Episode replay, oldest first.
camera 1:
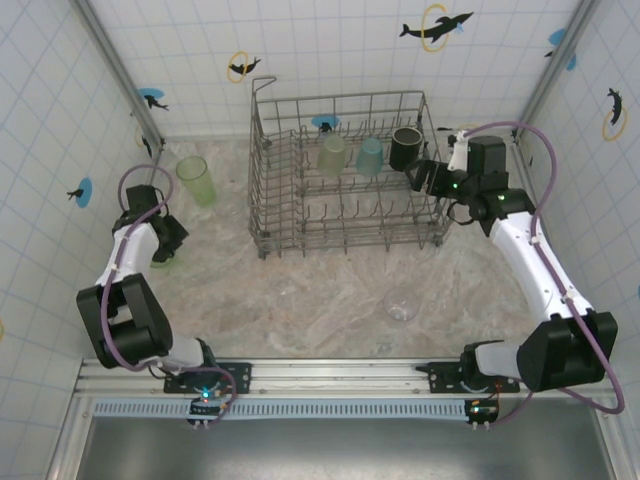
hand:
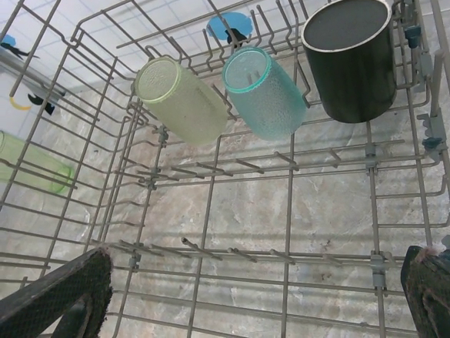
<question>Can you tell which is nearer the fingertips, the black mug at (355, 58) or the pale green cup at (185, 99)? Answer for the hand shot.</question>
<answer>The black mug</answer>
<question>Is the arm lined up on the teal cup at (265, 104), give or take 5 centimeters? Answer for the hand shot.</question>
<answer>Yep</answer>
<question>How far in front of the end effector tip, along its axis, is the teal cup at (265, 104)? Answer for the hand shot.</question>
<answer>23.5 centimeters</answer>
